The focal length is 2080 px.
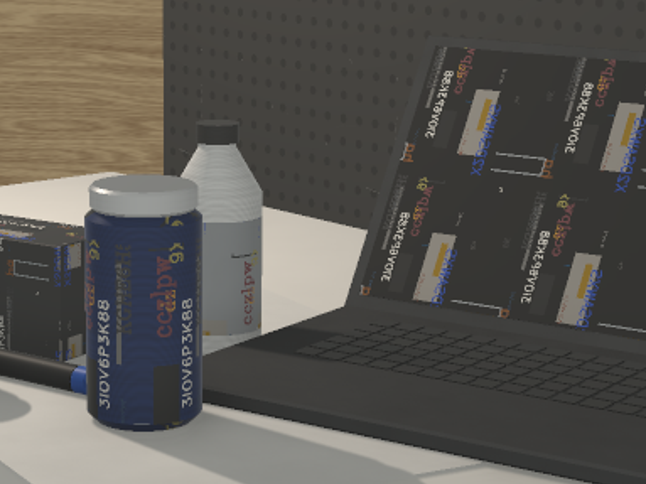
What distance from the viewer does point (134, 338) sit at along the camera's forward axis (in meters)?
1.231

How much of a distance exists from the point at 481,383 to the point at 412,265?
8.15 inches

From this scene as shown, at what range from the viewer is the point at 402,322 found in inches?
58.04

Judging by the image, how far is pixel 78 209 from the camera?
1.940 metres

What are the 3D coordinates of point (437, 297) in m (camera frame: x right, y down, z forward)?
(0.082, 0.040, 1.490)

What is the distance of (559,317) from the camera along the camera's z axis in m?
1.438

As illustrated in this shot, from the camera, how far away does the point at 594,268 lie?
4.723 ft

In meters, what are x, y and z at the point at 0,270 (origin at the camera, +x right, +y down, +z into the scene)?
(-0.220, 0.019, 1.414)

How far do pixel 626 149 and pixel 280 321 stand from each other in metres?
0.277

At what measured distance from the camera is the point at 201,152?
1413mm

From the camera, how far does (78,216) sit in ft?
6.262

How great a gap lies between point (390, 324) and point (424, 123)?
0.170m

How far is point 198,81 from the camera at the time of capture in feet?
7.027

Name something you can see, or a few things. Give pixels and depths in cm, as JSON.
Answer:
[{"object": "bottle", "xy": [228, 236], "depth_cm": 140.5}, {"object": "laptop", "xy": [591, 262], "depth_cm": 144.3}, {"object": "marker", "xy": [29, 368], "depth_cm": 134.0}]
